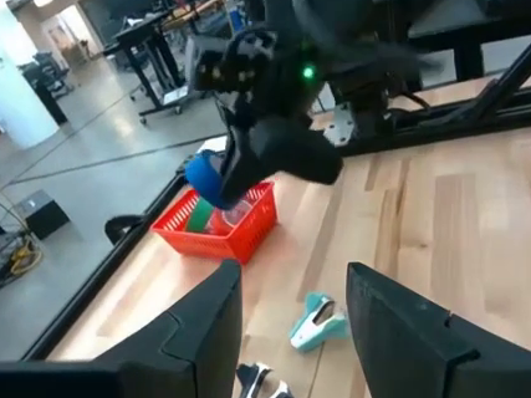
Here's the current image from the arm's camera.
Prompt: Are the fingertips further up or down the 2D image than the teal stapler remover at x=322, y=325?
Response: Up.

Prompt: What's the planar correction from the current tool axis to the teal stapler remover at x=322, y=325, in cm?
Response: 4.6 centimeters right and 16.3 centimeters down.

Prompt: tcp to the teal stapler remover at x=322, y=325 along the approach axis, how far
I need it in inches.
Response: 8.0 inches.

